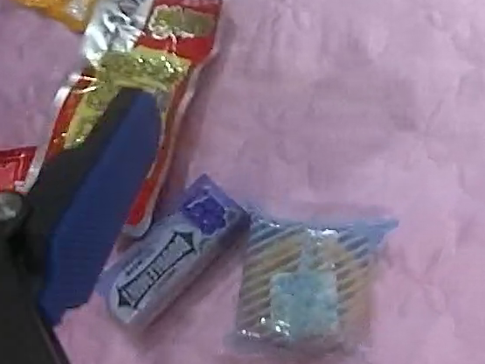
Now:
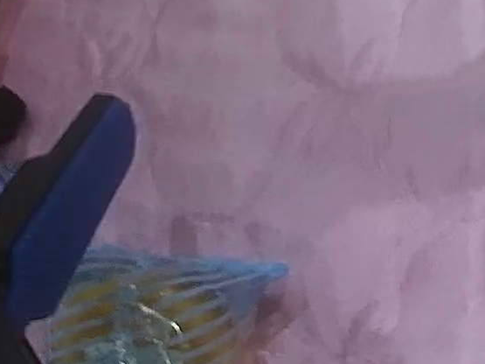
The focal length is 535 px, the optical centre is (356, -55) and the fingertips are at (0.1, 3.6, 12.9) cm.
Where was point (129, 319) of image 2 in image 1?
[309, 256]
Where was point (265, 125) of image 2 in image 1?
[379, 153]
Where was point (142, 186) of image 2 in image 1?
[303, 188]
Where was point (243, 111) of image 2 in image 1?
[366, 145]
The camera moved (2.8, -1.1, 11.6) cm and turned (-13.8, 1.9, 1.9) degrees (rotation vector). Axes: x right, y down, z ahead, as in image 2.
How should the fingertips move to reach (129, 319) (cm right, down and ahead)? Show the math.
Same point in image 1: (309, 256)
Lens distortion: too large to triangulate
Depth: about 8.9 cm
Right of the camera: about -5.0 cm
Down from the camera: about 8.2 cm
From the fingertips = (right, down, depth) - fingertips = (-5.0, 8.2, 8.9) - (0.1, 3.6, 12.9) = (-5.1, 4.6, -4.0) cm
Between the fingers? no
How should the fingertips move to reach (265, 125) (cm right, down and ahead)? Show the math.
Same point in image 1: (379, 153)
Lens distortion: noticeable, but triangulation still works here
With the camera's turn undone = (379, 153) rotated by (13.8, -1.9, -1.9) degrees = (365, 14)
Shift in y = 14 - 125 = -111 px
Pixels from centre = 14 - (-55) = 69 px
Depth = (focal length * move down - pixels from centre * move ahead) / shift = (535 * (-1.1) - 69 * 11.6) / (-111) = (-588.5 - 800.4) / (-111) = -1388.9 / (-111) = 12.5 cm
Right of the camera: about -2.2 cm
Down from the camera: about 4.4 cm
From the fingertips = (right, down, depth) - fingertips = (-2.2, 4.4, 12.5) - (0.1, 3.6, 12.9) = (-2.3, 0.8, -0.4) cm
Between the fingers? maybe
